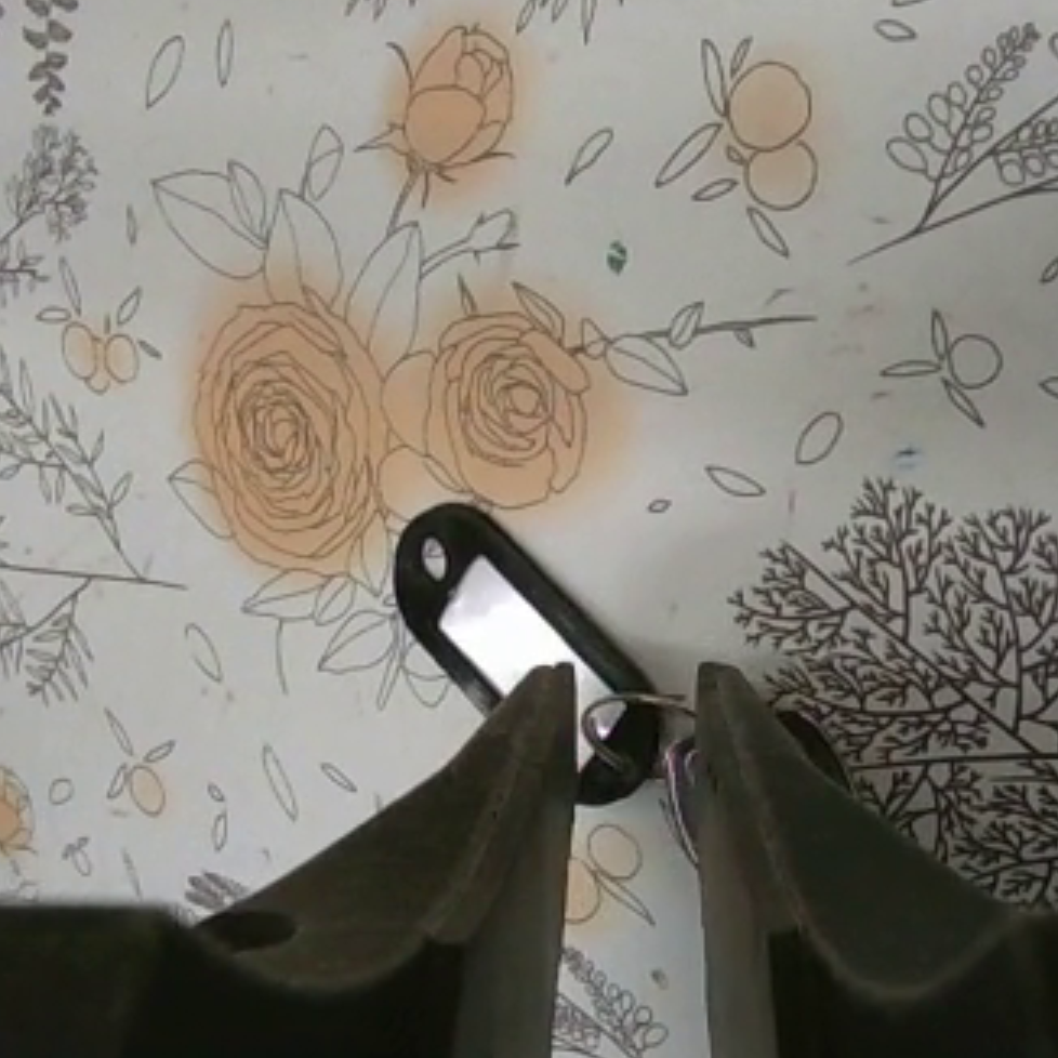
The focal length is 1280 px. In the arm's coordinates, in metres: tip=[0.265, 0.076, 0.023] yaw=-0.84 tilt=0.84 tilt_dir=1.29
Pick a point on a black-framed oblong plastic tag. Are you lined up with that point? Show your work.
Black-framed oblong plastic tag: at (481, 608)
Going straight down, the gripper lands at: (689, 661)
Gap right in the picture ~ -0.031 m
Gap up in the picture ~ 0.003 m
Picture right, in the arm's axes = (cos(yaw), sin(yaw)) = (cos(-0.84), sin(-0.84)) = (0.667, -0.745)
Picture up, in the arm's axes = (-sin(yaw), cos(yaw)) = (0.745, 0.667)
Move = gap right * picture right + gap up * picture up = -0.031 * (0.667, -0.745) + 0.003 * (0.745, 0.667) = (-0.018, 0.025) m
New position = tip + move = (0.265, 0.076) + (-0.018, 0.025) = (0.247, 0.101) m
Length of the move = sqrt((-0.018)**2 + 0.025**2) = 0.031 m
Lined up (within 0.02 m)? 0.031 >= 0.02, so no
